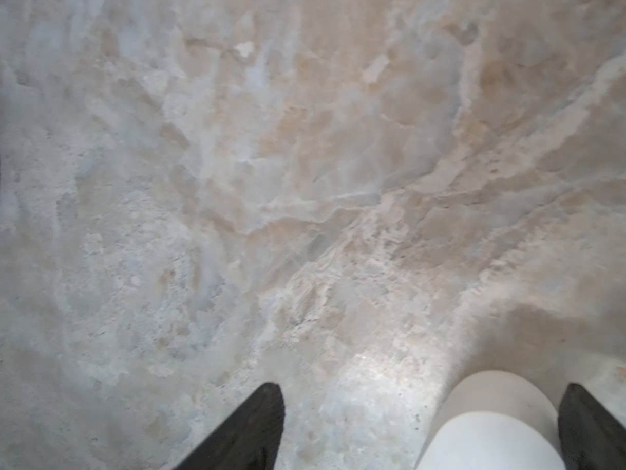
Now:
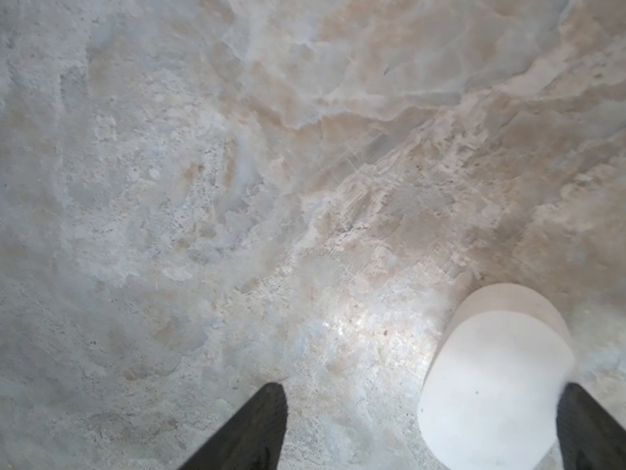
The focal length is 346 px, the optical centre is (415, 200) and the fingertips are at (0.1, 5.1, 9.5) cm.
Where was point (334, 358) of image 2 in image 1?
[303, 445]
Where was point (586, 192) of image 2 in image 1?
[503, 275]
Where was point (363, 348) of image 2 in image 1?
[327, 435]
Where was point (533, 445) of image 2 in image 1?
out of view
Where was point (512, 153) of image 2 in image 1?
[431, 244]
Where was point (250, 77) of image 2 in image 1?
[205, 192]
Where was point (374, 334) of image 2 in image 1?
[335, 421]
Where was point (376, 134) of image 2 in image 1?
[313, 234]
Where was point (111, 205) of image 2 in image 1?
[102, 310]
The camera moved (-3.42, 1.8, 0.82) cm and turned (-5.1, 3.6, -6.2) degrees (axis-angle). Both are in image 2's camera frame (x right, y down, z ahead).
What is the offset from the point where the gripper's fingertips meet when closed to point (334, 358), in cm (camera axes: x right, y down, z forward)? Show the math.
Same point in image 1: (303, 445)
Lens distortion: small
Corrected for the turn = (303, 445) rotated by (5.1, -3.6, 6.2) degrees = (262, 393)
Parallax in x = 262 - 334 = -72 px
Pixels from centre = 262 - 415 = -153 px
Depth = (focal length * move right - pixels from centre * move ahead) / parallax = (346 * (-3.42) - (-153) * 0.82) / (-72) = (-1183.32 - (-125.46)) / (-72) = -1057.86 / (-72) = 14.7 cm
Right of the camera ~ -3.5 cm
Down from the camera ~ 6.2 cm
Offset = (right, down, depth) - fingertips = (-3.5, 6.2, 14.7) - (0.1, 5.1, 9.5) = (-3.6, 1.1, 5.2) cm
Would the fingertips close on that exact spot? no
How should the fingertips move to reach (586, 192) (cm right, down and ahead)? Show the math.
Same point in image 1: (503, 275)
Lens distortion: small
Corrected for the turn = (503, 275) rotated by (5.1, -3.6, 6.2) degrees = (472, 250)
Parallax in x = 472 - 586 = -114 px
Pixels from centre = 472 - 415 = 57 px
Depth = (focal length * move right - pixels from centre * move ahead) / parallax = (346 * (-3.42) - 57 * 0.82) / (-114) = (-1183.32 - 46.74) / (-114) = -1230.06 / (-114) = 10.8 cm
Right of the camera = (x - centre x) * depth / focal length = (586 - 415) * 10.8 / 346 = 5.3 cm
Down from the camera = (y - centre y) * depth / focal length = (192 - 200) * 10.8 / 346 = -0.2 cm
Offset = (right, down, depth) - fingertips = (5.3, -0.2, 10.8) - (0.1, 5.1, 9.5) = (5.2, -5.3, 1.3) cm
Would the fingertips close on that exact spot? no
